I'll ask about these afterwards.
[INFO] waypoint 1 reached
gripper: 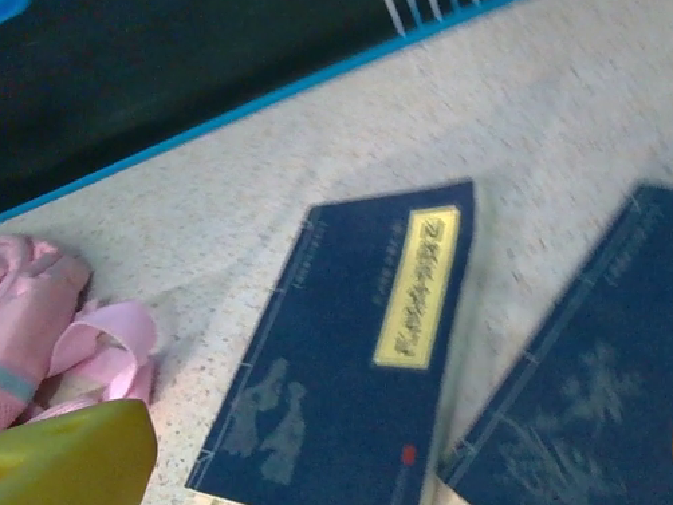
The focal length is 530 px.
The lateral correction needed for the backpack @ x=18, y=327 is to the left.
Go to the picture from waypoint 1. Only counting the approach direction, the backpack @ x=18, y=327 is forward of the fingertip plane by 18.9 cm.
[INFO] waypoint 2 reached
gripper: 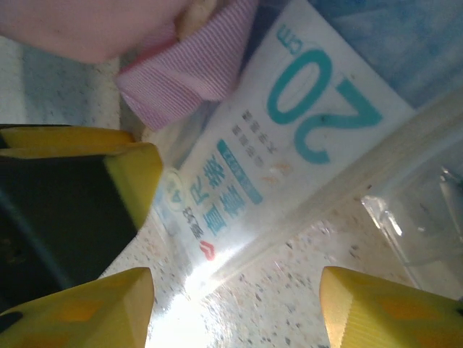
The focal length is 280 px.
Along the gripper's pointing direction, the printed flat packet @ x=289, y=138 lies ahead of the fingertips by 3.1 cm.
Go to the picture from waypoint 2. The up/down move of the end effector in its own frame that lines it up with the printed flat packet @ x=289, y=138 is 3.9 cm up.
